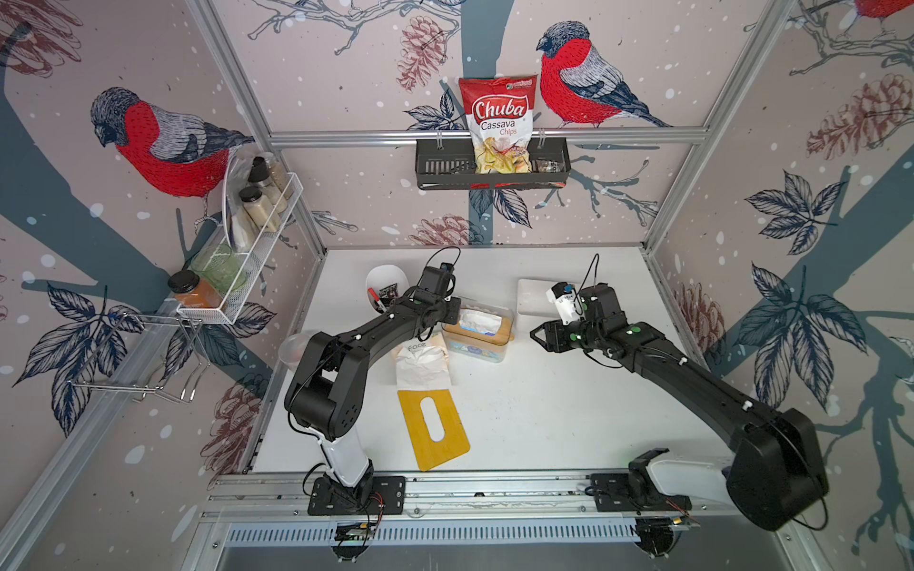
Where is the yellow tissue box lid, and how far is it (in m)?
(428, 453), 0.802 m
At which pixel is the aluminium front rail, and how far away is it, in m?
(227, 494), 0.763 m
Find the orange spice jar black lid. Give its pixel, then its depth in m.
(190, 290), 0.602 m
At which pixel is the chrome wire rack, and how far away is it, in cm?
(145, 354), 57.1 cm
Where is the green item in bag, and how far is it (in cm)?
(221, 267), 70.8 cm
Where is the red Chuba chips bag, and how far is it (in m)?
(499, 111), 0.814 m
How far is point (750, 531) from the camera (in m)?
0.715
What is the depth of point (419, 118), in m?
0.948
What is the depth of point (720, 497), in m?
0.502
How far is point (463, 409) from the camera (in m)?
0.875
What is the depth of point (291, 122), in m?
0.927
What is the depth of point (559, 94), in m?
0.904
